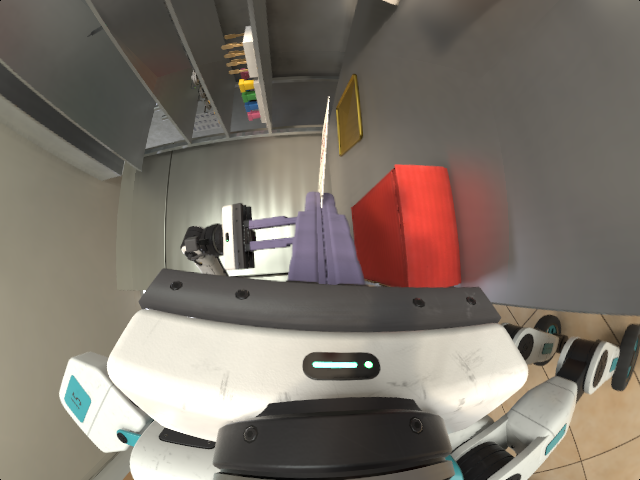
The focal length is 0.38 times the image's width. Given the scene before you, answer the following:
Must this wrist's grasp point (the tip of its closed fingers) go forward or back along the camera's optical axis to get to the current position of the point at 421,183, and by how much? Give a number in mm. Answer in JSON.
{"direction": "forward", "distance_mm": 34}

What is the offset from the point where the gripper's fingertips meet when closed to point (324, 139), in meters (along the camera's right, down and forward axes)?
(0.005, -0.056, -0.013)

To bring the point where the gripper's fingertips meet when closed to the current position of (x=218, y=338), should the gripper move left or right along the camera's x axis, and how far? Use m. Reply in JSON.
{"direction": "left", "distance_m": 0.025}

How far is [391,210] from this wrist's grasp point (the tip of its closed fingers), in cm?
10.1

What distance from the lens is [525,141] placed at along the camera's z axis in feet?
0.424

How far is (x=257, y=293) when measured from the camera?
0.240 feet

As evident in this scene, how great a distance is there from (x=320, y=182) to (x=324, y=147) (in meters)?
0.032

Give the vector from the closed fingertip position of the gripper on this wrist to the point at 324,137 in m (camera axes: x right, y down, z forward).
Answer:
(0.005, -0.059, -0.011)

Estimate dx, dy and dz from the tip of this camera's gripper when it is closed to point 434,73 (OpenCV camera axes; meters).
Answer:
(0.143, -0.177, 0.019)

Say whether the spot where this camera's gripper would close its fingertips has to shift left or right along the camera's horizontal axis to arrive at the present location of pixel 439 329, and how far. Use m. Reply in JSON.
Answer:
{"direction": "right", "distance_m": 0.039}

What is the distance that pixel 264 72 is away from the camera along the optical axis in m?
0.724

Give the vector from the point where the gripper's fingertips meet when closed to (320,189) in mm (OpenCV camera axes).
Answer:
(1, -12, -11)

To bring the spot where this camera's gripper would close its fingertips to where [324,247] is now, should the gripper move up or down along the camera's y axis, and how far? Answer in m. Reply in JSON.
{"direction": "down", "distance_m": 0.034}

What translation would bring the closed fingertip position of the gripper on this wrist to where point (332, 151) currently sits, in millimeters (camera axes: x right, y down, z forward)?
(55, -351, 781)

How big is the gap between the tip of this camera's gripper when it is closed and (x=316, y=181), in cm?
95.0

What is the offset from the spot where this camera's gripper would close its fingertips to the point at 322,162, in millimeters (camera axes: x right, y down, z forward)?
(3, -35, -10)

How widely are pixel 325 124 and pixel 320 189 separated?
60 millimetres

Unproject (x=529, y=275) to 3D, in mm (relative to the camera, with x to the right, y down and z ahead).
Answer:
(169, 29, 141)

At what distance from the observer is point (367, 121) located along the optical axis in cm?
50.3
